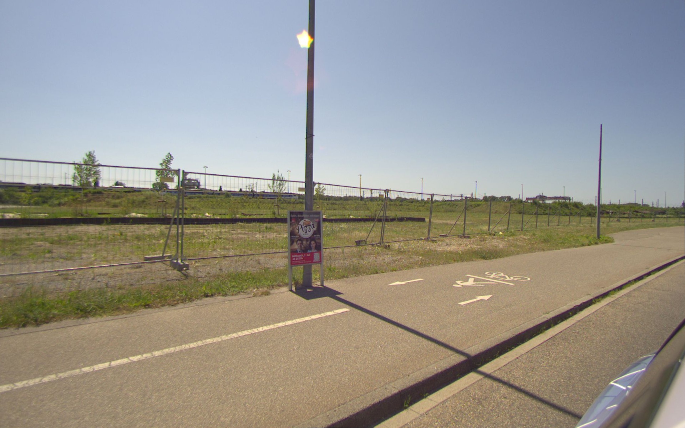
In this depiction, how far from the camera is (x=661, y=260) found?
1063 centimetres

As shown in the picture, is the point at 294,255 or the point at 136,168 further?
the point at 136,168

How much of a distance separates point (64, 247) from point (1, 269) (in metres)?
5.75

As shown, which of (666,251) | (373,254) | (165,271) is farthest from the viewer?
(666,251)

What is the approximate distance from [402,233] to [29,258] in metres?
16.1

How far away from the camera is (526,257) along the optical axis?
1060 cm

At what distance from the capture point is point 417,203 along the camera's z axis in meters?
13.9

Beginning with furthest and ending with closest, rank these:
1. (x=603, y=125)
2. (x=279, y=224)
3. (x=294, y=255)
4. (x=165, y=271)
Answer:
(x=279, y=224), (x=603, y=125), (x=165, y=271), (x=294, y=255)

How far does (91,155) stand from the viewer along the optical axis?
33.5 meters

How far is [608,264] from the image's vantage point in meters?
9.51

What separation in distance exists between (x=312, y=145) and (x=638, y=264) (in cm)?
982

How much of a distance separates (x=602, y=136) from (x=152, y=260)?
19.3 metres

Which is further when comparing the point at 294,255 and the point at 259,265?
the point at 259,265

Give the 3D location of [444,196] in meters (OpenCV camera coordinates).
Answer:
(4.67, -0.55, 15.57)

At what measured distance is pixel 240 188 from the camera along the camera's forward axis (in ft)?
27.0

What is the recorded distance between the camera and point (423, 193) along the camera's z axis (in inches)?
561

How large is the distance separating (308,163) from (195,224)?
21688mm

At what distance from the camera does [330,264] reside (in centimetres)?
803

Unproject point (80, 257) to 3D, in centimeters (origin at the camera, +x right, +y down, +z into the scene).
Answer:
(-708, 125, 974)

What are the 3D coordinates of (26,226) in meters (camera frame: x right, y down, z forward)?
(-19.72, 1.00, 22.44)

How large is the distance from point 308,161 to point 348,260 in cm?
383

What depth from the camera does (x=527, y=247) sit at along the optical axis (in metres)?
13.5
